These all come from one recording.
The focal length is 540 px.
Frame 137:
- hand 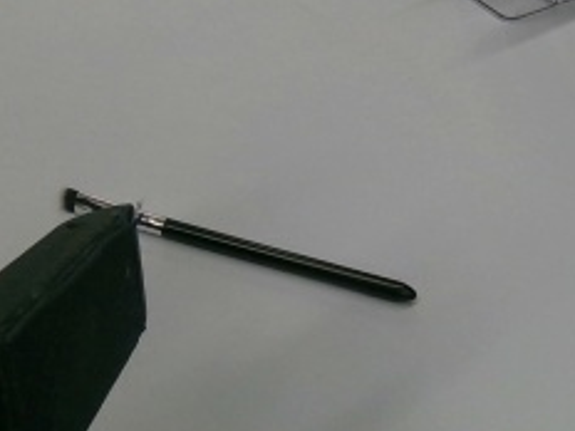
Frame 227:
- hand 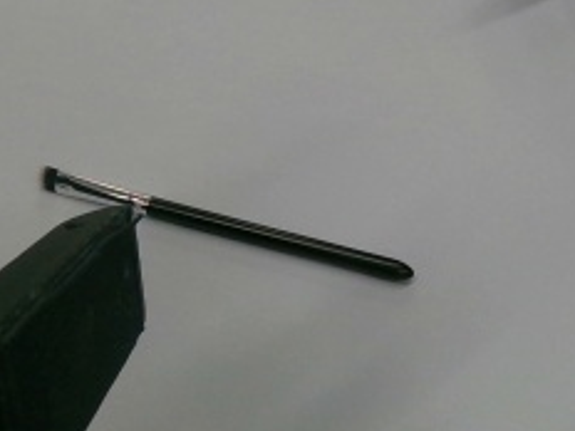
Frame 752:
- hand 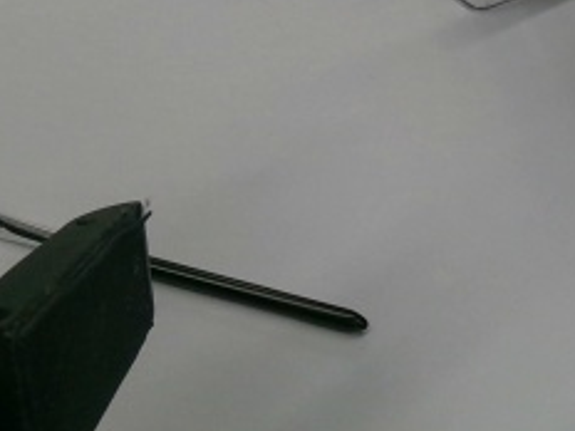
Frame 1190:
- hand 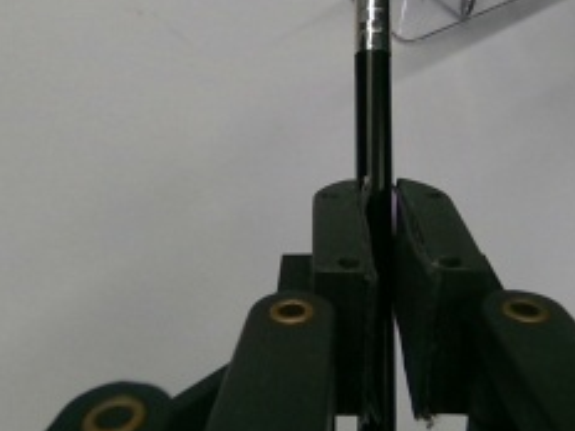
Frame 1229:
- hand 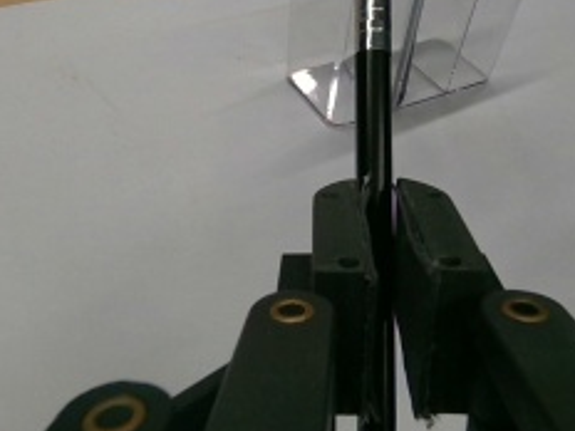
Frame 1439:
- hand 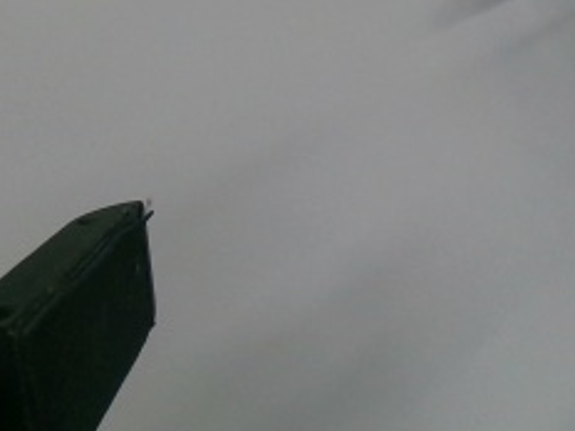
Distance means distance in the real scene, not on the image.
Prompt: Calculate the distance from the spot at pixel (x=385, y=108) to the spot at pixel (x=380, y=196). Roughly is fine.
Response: Roughly 5 centimetres.

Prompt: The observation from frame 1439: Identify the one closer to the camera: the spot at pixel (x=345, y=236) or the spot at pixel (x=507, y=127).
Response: That would be the spot at pixel (x=345, y=236).

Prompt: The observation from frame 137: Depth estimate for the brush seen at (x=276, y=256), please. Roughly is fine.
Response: 21 centimetres.

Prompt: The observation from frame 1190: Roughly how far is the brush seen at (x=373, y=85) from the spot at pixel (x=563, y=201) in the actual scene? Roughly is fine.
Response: Around 18 centimetres, point to point.

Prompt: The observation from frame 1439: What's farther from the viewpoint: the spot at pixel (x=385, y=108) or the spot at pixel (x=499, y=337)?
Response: Looks like the spot at pixel (x=385, y=108).

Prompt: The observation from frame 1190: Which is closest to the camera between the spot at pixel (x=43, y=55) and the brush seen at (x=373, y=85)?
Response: The brush seen at (x=373, y=85) sits closer.

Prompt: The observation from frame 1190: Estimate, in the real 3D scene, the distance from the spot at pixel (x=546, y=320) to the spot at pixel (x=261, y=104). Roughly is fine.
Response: About 22 centimetres, straight-line.

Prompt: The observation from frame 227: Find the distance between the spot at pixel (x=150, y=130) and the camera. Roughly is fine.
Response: The depth is 24 centimetres.

